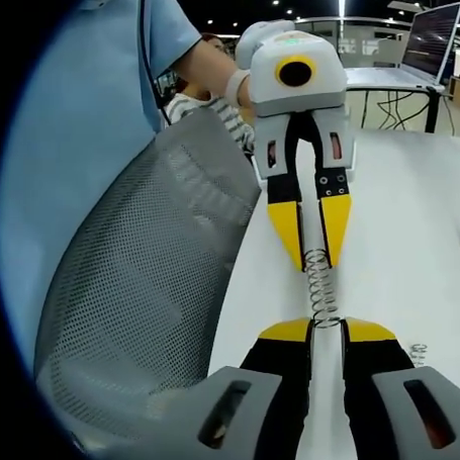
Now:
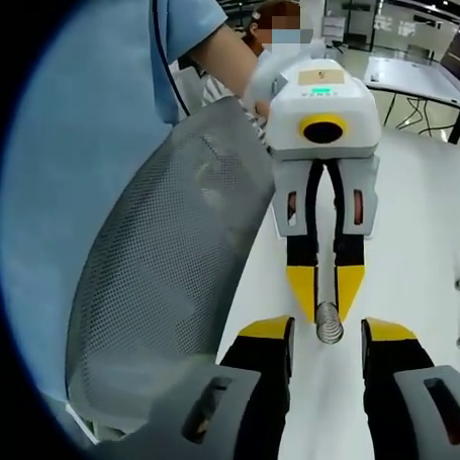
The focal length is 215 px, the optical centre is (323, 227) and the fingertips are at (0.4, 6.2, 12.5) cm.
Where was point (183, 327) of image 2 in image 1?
[170, 332]
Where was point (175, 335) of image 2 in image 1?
[161, 342]
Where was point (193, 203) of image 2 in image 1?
[178, 207]
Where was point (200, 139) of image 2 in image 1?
[183, 147]
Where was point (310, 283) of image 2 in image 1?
[293, 221]
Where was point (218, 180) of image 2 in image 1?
[203, 187]
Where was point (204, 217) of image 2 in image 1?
[190, 222]
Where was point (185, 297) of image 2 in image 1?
[171, 302]
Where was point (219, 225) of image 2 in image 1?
[205, 232]
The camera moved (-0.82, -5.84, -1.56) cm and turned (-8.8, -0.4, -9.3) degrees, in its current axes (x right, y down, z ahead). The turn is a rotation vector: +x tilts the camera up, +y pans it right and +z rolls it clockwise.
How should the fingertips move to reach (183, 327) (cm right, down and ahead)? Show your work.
Match in image 1: (170, 332)
Lens distortion: too large to triangulate
Depth: about 19.7 cm
Right of the camera: about -16.8 cm
Down from the camera: about 12.0 cm
Offset = (right, down, depth) - fingertips = (-16.8, 12.0, 19.7) - (0.4, 6.2, 12.5) = (-17.2, 5.8, 7.2) cm
Would the fingertips close on that exact spot? no
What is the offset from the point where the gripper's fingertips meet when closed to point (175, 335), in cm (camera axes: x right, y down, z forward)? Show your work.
Match in image 1: (161, 342)
Lens distortion: too large to triangulate
Depth: about 18.4 cm
Right of the camera: about -17.4 cm
Down from the camera: about 12.7 cm
Offset = (right, down, depth) - fingertips = (-17.4, 12.7, 18.4) - (0.4, 6.2, 12.5) = (-17.8, 6.5, 5.9) cm
Would the fingertips close on that exact spot? no
